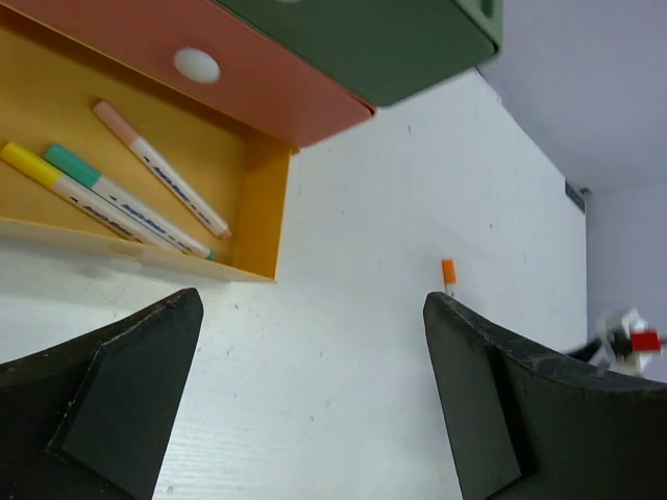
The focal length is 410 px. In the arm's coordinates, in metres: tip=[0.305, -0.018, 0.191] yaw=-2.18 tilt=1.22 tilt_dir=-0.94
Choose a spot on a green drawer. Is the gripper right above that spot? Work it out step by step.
Green drawer: pixel (388, 49)
Spot straight below the gripper: (151, 319)
Offset right in the image ≈ 0.028 m
Offset up in the image ≈ 0.110 m
Image right, in the arm's axes = (cos(yaw), sin(yaw)) = (cos(-2.18), sin(-2.18)) = (-0.572, -0.820)
Image up, in the arm's axes = (-sin(yaw), cos(yaw)) = (0.820, -0.572)
Move = offset right * image right + offset up * image up = 0.028 * (-0.572, -0.820) + 0.110 * (0.820, -0.572) = (0.074, -0.086) m
New position = tip + move = (0.305, -0.018) + (0.074, -0.086) = (0.379, -0.104) m
Length of the move = sqrt(0.074^2 + (-0.086)^2) = 0.113 m
Lined up (within 0.02 m)? 0.113 >= 0.02, so no
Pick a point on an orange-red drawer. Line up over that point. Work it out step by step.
Orange-red drawer: pixel (267, 88)
Spot straight below the gripper: (151, 319)
Offset right in the image ≈ 0.009 m
Offset up in the image ≈ 0.117 m
Image right, in the arm's axes = (cos(yaw), sin(yaw)) = (cos(-2.18), sin(-2.18)) = (-0.572, -0.820)
Image up, in the arm's axes = (-sin(yaw), cos(yaw)) = (0.820, -0.572)
Move = offset right * image right + offset up * image up = 0.009 * (-0.572, -0.820) + 0.117 * (0.820, -0.572) = (0.091, -0.074) m
New position = tip + move = (0.305, -0.018) + (0.091, -0.074) = (0.396, -0.092) m
Length of the move = sqrt(0.091^2 + (-0.074)^2) = 0.117 m
Lined up before moving (within 0.02 m)? 0.117 >= 0.02, so no
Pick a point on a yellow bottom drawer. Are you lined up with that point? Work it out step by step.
Yellow bottom drawer: pixel (54, 78)
Spot straight below the gripper: (151, 319)
Offset right in the image ≈ -0.076 m
Offset up in the image ≈ 0.146 m
Image right, in the arm's axes = (cos(yaw), sin(yaw)) = (cos(-2.18), sin(-2.18)) = (-0.572, -0.820)
Image up, in the arm's axes = (-sin(yaw), cos(yaw)) = (0.820, -0.572)
Move = offset right * image right + offset up * image up = -0.076 * (-0.572, -0.820) + 0.146 * (0.820, -0.572) = (0.163, -0.021) m
New position = tip + move = (0.305, -0.018) + (0.163, -0.021) = (0.468, -0.039) m
Length of the move = sqrt(0.163^2 + (-0.021)^2) = 0.164 m
Lined up (within 0.02 m)? 0.164 >= 0.02, so no
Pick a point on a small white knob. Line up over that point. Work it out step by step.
Small white knob: pixel (193, 63)
Spot straight below the gripper: (151, 319)
Offset right in the image ≈ -0.030 m, ignoring height (the point only appears right of the landing spot because of the viewpoint)
Offset up in the image ≈ 0.115 m
Image right, in the arm's axes = (cos(yaw), sin(yaw)) = (cos(-2.18), sin(-2.18)) = (-0.572, -0.820)
Image up, in the arm's axes = (-sin(yaw), cos(yaw)) = (0.820, -0.572)
Move = offset right * image right + offset up * image up = -0.030 * (-0.572, -0.820) + 0.115 * (0.820, -0.572) = (0.111, -0.041) m
New position = tip + move = (0.305, -0.018) + (0.111, -0.041) = (0.416, -0.059) m
Length of the move = sqrt(0.111^2 + (-0.041)^2) = 0.118 m
Lined up before moving (within 0.02 m)? 0.118 >= 0.02, so no
